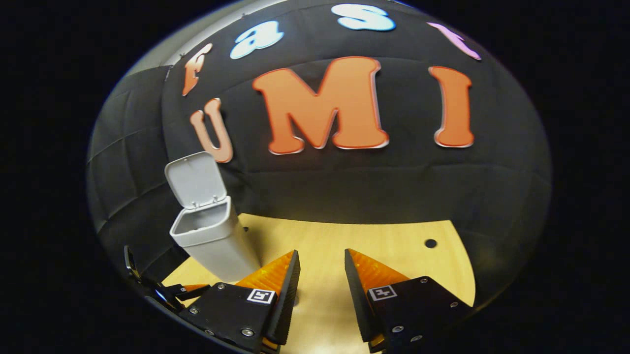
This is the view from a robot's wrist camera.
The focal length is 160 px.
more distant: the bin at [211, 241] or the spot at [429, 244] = spot at [429, 244]
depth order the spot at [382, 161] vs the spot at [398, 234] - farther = spot at [398, 234]
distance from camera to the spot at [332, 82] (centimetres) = 33.9
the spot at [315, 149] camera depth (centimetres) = 47.4
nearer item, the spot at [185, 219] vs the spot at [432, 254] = spot at [432, 254]
